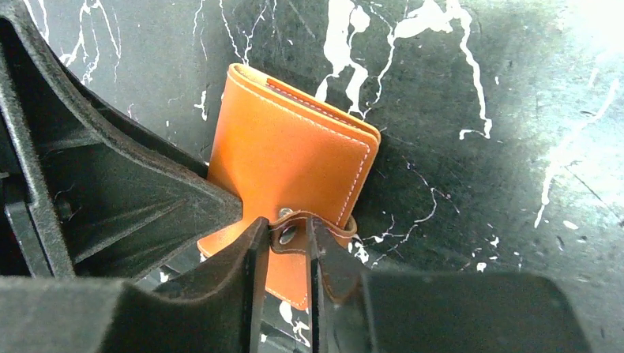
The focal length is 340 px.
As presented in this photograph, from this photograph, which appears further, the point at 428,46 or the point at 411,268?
the point at 411,268

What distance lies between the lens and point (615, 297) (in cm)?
12.6

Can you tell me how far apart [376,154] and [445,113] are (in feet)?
0.10

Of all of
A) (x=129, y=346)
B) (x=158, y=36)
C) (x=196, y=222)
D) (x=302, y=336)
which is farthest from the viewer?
(x=302, y=336)

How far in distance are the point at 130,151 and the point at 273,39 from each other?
76 millimetres

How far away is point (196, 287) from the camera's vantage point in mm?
71

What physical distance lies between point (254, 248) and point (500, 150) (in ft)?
0.31

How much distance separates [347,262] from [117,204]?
9.0 centimetres

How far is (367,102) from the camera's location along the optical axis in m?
0.14

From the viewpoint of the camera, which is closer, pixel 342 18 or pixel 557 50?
pixel 557 50

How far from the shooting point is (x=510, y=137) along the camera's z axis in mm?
123

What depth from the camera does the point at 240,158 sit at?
0.16m

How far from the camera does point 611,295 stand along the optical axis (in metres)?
0.13

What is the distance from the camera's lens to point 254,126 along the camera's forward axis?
14.6 centimetres

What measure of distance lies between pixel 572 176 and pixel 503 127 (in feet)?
0.09

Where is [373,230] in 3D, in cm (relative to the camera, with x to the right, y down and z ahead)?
(2.9, 2.5, 16.1)

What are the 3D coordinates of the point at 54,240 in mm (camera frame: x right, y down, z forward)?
(-79, 20, 102)

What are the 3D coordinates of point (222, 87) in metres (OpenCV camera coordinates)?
(-0.045, -0.044, 0.170)

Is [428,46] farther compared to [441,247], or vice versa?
[441,247]

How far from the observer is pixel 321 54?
0.14m

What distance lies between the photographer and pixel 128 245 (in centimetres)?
13.6

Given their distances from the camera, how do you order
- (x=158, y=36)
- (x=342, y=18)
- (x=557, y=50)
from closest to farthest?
(x=557, y=50) → (x=342, y=18) → (x=158, y=36)

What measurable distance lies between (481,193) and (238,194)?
107 millimetres
